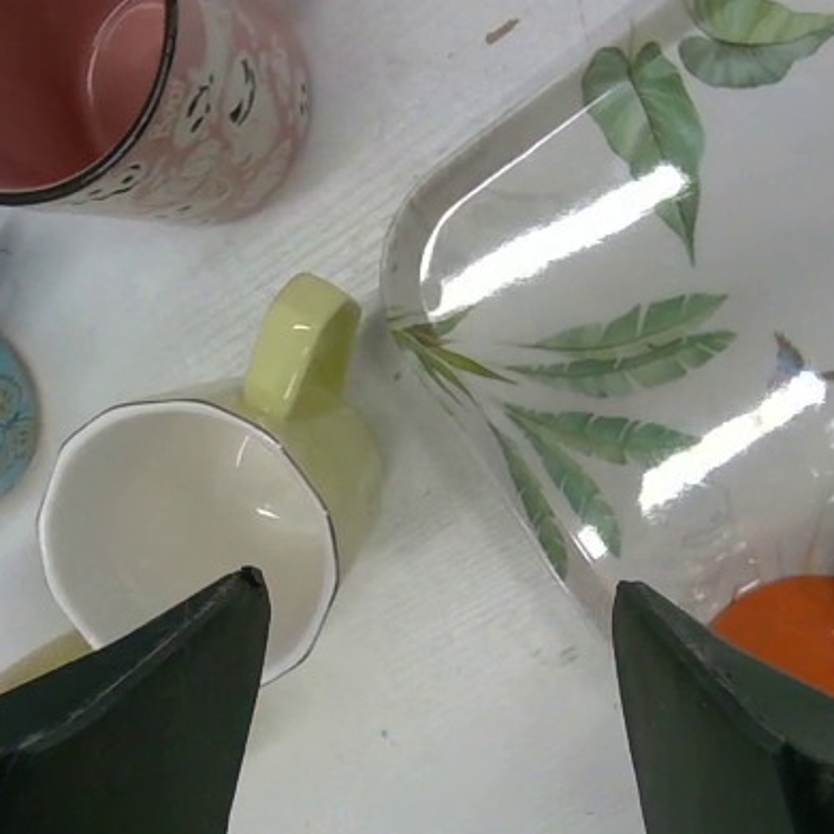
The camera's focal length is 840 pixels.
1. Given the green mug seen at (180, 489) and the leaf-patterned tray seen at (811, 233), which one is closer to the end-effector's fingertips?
green mug
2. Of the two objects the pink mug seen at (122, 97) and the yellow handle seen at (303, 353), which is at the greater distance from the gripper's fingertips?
pink mug
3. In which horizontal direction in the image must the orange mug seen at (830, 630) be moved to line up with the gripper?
left
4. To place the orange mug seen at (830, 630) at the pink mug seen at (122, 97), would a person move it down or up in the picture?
up
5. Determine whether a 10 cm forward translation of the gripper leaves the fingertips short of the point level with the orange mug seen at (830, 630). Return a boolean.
False
